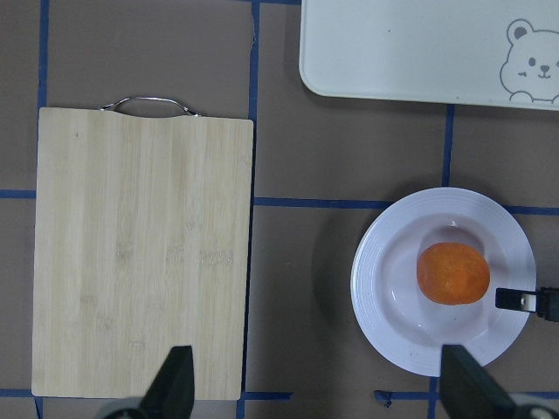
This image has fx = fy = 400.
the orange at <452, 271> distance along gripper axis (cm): 27
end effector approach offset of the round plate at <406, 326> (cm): 32
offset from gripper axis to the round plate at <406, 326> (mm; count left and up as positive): -139, -119
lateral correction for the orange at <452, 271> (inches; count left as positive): -7
